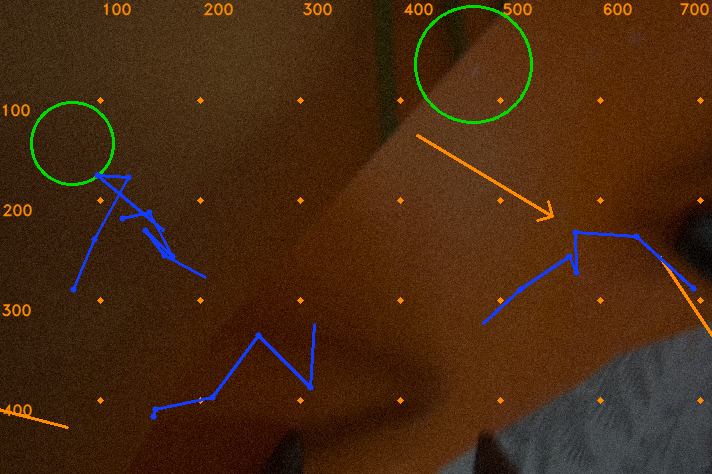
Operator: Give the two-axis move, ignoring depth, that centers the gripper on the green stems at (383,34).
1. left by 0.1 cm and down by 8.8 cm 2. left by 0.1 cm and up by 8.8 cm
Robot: 2. left by 0.1 cm and up by 8.8 cm
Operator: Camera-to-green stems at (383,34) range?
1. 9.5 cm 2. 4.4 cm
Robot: 1. 9.5 cm
